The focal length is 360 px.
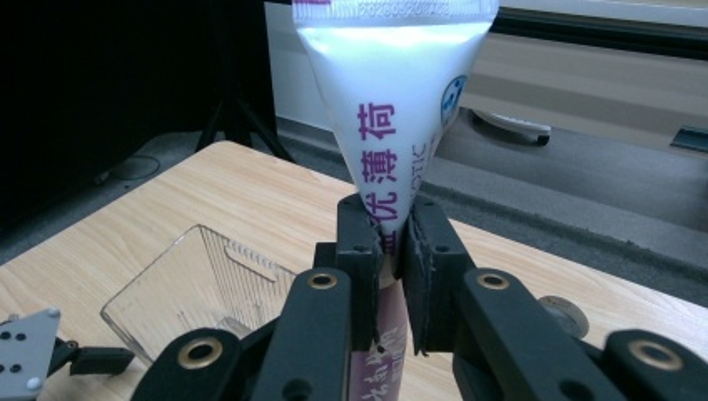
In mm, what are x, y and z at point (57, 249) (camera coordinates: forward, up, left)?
(424, -58, 348)

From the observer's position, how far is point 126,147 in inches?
58.40

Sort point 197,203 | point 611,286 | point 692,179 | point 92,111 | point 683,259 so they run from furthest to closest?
point 692,179 > point 92,111 > point 683,259 > point 197,203 > point 611,286

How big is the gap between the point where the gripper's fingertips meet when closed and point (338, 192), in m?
0.397

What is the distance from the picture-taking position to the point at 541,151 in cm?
168.7

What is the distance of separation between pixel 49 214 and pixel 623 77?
2.024m

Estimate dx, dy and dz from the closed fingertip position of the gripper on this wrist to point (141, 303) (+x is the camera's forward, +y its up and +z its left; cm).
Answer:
(15.0, -6.9, 16.3)

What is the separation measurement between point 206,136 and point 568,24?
1.256 m

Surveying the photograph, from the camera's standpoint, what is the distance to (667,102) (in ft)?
3.391

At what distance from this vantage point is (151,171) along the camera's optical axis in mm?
1601

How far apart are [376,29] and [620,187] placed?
177.2cm

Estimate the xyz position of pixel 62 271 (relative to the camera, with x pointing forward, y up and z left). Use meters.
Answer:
(0.399, -0.079, 0.322)

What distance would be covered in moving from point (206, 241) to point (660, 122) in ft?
4.314

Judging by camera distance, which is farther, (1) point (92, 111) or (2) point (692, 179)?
(2) point (692, 179)

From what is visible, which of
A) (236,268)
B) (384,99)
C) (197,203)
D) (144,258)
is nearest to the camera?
(384,99)

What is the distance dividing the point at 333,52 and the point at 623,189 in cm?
177.6

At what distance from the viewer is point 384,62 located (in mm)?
70

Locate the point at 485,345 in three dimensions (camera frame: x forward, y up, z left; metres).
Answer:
(0.061, -0.024, -0.022)

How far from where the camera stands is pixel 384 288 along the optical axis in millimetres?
97

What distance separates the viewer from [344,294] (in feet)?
0.216

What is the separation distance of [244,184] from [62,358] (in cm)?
29.9

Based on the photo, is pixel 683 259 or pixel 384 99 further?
pixel 683 259

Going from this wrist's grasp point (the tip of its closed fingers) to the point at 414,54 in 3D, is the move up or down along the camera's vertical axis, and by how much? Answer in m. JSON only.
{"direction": "up", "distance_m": 0.035}

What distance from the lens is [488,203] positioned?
1.398 m

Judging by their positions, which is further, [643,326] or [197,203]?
[197,203]

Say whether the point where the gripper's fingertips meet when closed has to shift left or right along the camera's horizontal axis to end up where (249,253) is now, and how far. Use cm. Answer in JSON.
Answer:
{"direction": "left", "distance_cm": 8.5}

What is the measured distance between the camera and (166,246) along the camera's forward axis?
0.429m
